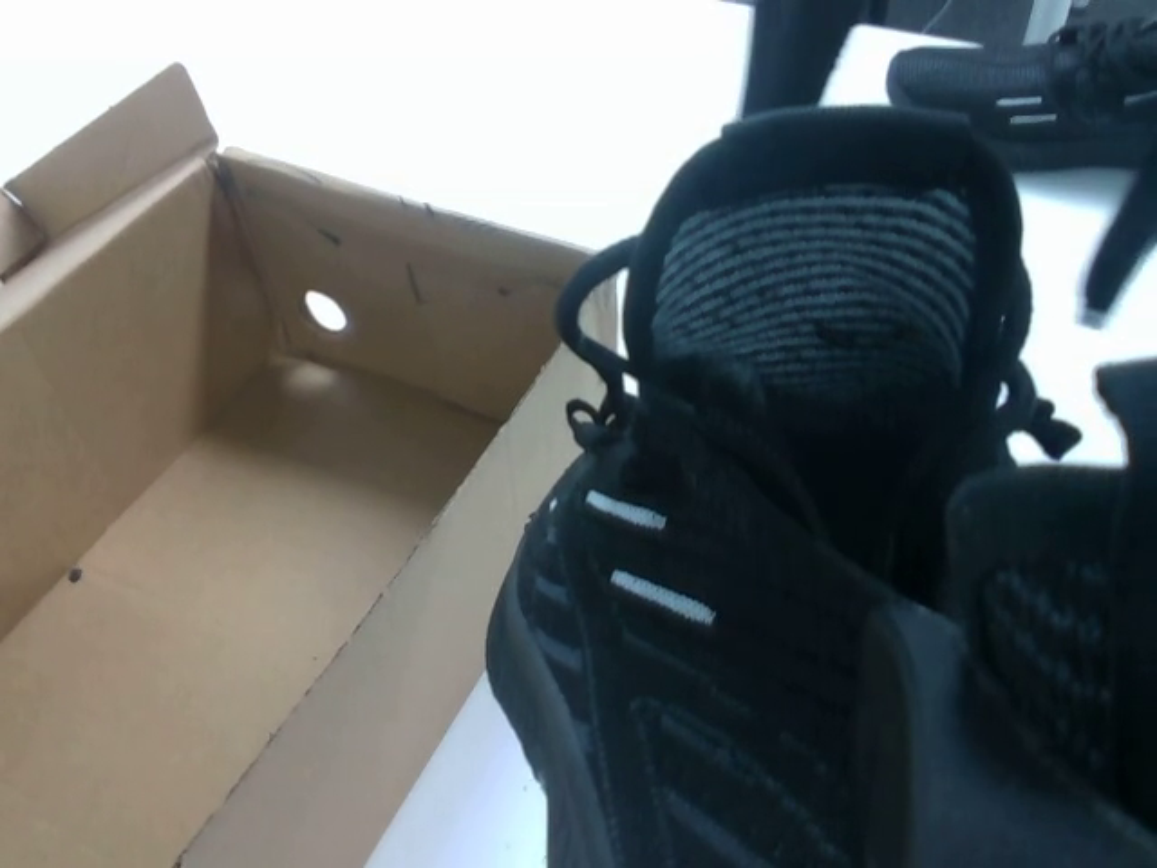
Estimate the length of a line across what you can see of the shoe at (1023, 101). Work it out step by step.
Actual span ≈ 7.6 cm
Opposite edges: (1021, 48), (1026, 171)
Apparent span = √((1026 - 1021)² + (171 - 48)²) = 123 px
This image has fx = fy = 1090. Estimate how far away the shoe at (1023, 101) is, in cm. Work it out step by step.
Depth = focal length · actual span / apparent span = 1090 · 7.6 / 123 = 67.3 cm
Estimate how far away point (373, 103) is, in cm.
76.6
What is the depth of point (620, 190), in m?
0.686
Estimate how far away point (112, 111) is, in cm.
52.9
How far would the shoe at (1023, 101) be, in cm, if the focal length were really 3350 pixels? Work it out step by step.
Depth = focal length · actual span / apparent span = 3350 · 7.6 / 123 = 207.0 cm
